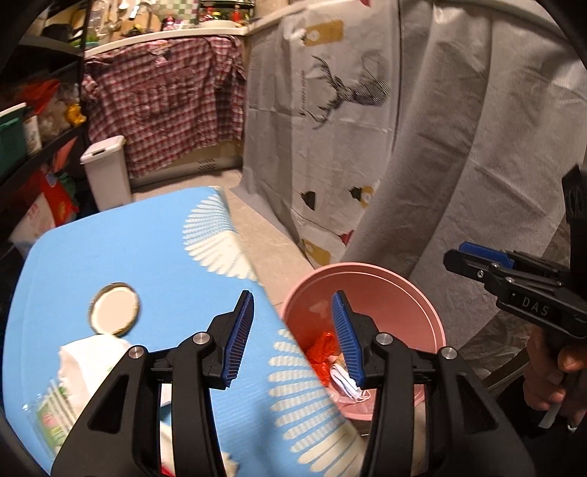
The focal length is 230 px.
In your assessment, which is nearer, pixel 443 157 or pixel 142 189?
pixel 443 157

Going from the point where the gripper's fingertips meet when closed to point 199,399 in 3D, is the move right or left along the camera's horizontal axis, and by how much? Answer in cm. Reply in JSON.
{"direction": "left", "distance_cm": 2.6}

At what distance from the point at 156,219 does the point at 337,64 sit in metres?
0.471

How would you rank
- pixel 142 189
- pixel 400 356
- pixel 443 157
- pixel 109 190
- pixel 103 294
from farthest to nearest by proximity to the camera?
1. pixel 142 189
2. pixel 109 190
3. pixel 443 157
4. pixel 103 294
5. pixel 400 356

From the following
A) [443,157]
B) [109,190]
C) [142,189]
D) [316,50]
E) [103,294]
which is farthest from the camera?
[142,189]

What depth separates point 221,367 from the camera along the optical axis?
6.3cm

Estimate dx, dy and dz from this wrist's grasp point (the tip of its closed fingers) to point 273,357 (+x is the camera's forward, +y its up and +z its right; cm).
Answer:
(6.7, -7.9, -2.0)

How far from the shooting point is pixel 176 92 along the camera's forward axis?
0.782 meters

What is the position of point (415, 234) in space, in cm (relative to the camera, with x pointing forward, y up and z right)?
(36.5, 0.8, 21.9)

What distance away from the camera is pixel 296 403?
16.3 centimetres

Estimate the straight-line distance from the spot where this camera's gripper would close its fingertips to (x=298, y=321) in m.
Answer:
0.235

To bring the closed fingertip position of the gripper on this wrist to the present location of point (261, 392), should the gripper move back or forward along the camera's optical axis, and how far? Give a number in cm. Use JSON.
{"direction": "forward", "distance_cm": 3.9}

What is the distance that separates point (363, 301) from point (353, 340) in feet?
1.122

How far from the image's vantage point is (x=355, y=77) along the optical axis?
1.167ft

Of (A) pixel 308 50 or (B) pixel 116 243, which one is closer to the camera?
(B) pixel 116 243

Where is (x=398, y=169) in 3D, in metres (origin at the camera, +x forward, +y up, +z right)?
(0.326, 0.113, 0.170)

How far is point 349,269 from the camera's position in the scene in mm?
364

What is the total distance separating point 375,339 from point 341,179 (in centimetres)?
48.0

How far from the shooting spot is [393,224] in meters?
0.370

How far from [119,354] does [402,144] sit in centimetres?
45.3

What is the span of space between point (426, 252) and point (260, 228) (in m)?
0.623

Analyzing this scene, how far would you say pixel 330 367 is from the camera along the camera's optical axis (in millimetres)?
430

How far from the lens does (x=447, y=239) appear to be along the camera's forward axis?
12.84 inches

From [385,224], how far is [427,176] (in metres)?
0.114

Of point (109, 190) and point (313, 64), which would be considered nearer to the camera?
point (313, 64)

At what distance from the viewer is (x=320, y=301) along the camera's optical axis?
37.3cm

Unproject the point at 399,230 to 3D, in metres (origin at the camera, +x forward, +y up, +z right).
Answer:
(0.372, 0.015, 0.189)
